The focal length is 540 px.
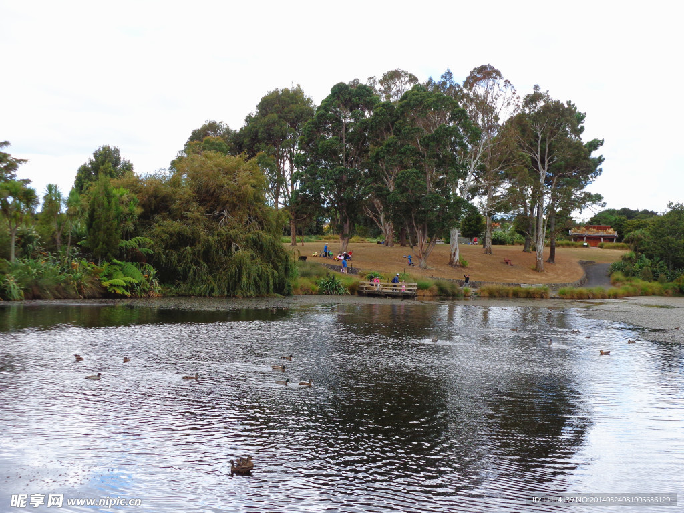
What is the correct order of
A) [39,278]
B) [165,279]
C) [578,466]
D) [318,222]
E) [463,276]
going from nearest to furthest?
[578,466] → [39,278] → [165,279] → [463,276] → [318,222]

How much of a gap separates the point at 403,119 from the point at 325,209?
12250 mm

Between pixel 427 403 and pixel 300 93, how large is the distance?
62.5 metres

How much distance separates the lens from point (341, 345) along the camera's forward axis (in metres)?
17.8

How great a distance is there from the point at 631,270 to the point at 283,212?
3788 centimetres

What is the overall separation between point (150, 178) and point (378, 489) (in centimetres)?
3045

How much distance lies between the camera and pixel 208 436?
29.0 ft

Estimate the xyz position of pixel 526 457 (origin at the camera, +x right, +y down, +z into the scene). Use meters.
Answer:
(2.92, 3.18, 8.49)

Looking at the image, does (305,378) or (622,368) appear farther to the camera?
(622,368)

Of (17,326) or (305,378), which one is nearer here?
(305,378)

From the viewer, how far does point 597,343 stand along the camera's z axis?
67.4ft

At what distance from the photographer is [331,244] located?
6481cm

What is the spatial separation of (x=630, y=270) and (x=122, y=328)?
50.4 m

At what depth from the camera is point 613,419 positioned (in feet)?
35.2

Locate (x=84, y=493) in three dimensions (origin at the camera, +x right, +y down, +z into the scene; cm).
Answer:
(-322, 296, 671)

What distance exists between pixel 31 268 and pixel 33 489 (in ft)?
74.1

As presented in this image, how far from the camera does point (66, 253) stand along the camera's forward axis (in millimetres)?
28750

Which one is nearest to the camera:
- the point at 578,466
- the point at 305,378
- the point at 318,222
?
the point at 578,466

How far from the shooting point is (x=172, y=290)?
3055 cm

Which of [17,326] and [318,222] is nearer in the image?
[17,326]

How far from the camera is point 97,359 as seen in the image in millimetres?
13820

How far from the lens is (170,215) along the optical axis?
32.6 m

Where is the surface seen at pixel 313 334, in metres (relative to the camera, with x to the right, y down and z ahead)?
(-1.05, 2.88, 19.88)
